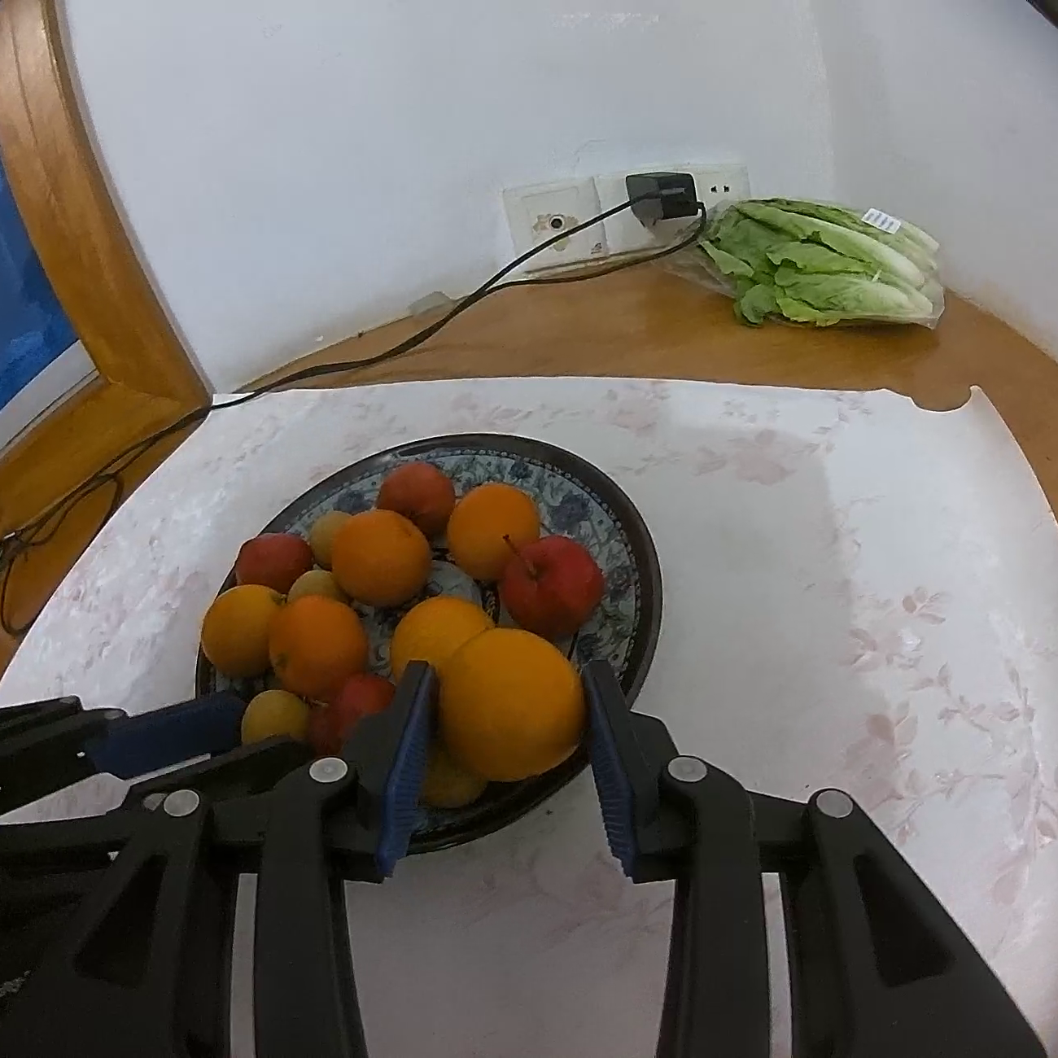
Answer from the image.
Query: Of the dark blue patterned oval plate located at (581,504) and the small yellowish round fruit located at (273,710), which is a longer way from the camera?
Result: I'd go with the dark blue patterned oval plate.
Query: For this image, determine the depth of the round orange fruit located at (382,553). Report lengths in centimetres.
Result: It's roughly 16.7 cm from the lens.
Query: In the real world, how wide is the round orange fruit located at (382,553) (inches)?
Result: Somewhere near 1.4 in.
